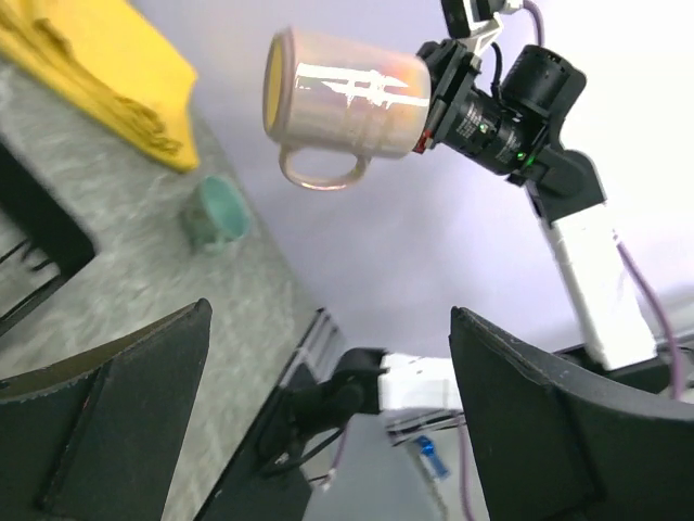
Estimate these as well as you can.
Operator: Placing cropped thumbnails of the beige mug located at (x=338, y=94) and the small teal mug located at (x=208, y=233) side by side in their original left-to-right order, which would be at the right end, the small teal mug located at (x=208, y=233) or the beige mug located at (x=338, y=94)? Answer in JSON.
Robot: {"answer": "the beige mug"}
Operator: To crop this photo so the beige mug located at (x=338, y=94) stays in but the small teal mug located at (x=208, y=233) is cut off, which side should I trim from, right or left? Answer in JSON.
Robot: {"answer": "left"}
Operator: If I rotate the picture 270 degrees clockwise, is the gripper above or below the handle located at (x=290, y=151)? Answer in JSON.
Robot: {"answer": "above"}
